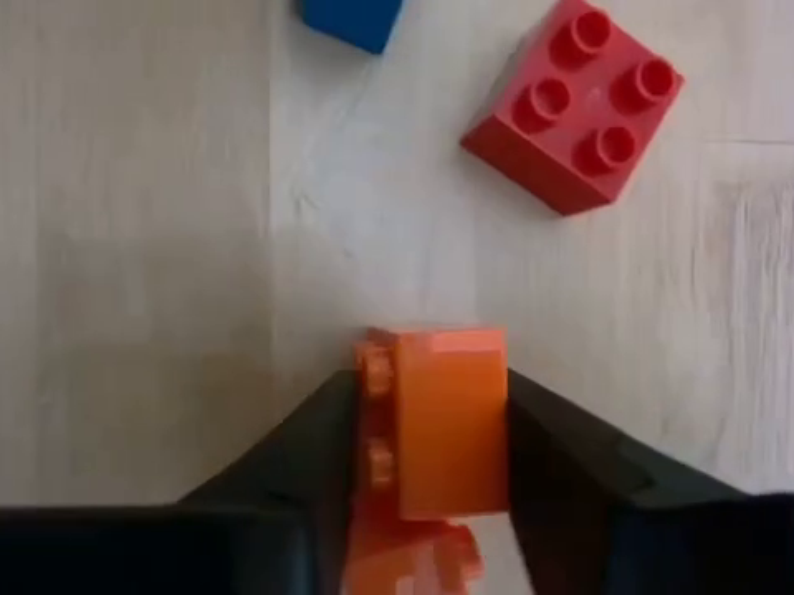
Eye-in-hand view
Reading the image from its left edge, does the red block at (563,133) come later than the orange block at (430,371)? Yes.
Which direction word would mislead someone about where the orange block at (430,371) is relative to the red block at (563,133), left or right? Right.
